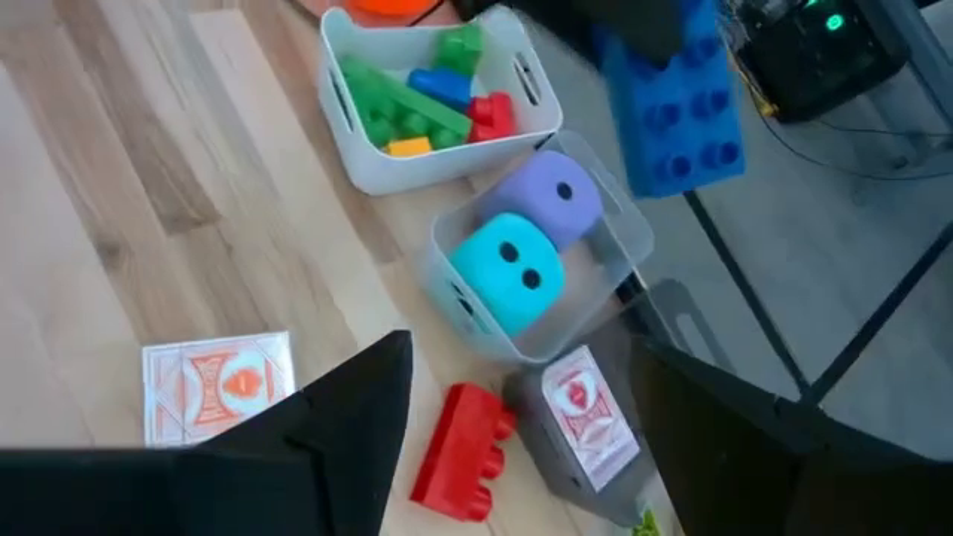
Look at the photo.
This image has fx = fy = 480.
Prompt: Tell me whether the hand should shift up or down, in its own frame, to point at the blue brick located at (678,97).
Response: up

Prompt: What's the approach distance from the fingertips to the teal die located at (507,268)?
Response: about 0.251 metres

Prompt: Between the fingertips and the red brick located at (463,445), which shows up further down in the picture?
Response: the red brick located at (463,445)

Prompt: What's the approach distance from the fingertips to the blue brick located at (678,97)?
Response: about 0.061 metres

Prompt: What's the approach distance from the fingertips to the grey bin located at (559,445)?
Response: about 0.220 metres

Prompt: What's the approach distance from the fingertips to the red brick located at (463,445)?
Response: about 0.204 metres

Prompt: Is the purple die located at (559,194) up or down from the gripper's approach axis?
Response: down

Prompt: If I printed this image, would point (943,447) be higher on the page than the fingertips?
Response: no

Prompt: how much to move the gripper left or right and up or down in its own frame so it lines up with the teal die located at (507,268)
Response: 0.012 metres right; 0.073 metres down

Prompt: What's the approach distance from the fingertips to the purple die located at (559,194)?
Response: about 0.328 metres

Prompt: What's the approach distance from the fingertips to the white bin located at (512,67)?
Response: about 0.424 metres

